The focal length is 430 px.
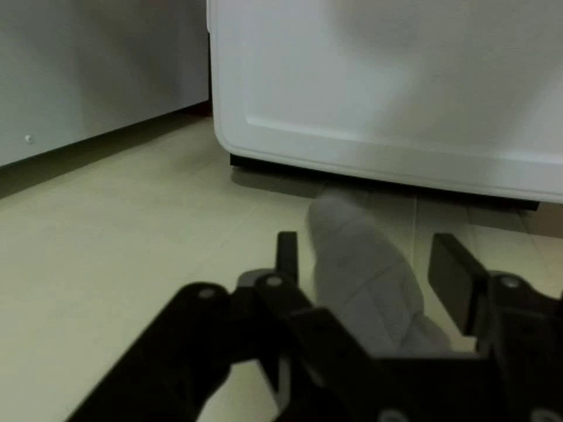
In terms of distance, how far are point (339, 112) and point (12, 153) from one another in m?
0.498

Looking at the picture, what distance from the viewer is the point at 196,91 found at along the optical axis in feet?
3.792

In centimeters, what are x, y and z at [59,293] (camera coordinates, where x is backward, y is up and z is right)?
(-46.9, -9.0, -24.1)

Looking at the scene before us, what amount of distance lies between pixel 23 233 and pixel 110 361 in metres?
0.297

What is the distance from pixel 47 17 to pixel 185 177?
32.8 centimetres

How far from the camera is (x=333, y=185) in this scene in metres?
0.815

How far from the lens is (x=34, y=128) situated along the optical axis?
2.263ft

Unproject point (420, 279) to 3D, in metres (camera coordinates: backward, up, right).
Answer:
(-0.537, -0.086, 0.174)

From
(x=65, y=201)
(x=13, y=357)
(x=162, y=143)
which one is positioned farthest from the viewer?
(x=162, y=143)

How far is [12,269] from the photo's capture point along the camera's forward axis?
1.655ft

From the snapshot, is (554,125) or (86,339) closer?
(86,339)

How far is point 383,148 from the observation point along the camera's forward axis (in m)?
0.596

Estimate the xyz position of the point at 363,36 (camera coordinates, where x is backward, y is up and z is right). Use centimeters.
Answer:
(-55.1, 22.4, 10.5)

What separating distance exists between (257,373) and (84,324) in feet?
0.594

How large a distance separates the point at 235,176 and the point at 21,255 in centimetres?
39.3

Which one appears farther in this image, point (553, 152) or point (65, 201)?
point (65, 201)

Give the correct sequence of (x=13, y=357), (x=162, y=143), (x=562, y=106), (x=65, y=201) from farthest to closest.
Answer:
(x=162, y=143), (x=65, y=201), (x=562, y=106), (x=13, y=357)

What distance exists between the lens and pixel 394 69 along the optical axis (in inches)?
21.85

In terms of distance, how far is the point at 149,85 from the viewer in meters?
0.950

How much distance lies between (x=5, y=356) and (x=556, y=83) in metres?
0.648

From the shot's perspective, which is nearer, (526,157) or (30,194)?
(526,157)

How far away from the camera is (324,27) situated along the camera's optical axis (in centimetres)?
56.1

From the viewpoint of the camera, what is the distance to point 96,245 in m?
0.567
